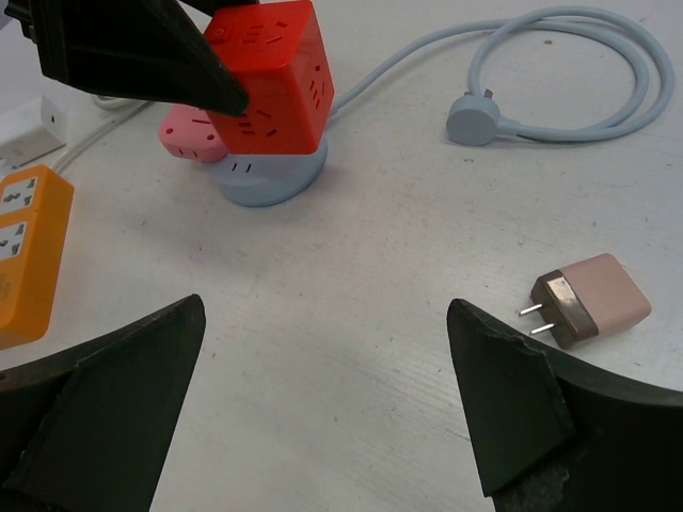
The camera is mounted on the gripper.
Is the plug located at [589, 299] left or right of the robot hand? Right
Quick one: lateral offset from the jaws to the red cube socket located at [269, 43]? Left by 1.2 inches
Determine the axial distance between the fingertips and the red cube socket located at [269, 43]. 5.3 inches
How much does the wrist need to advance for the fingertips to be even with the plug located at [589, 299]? 1.8 inches
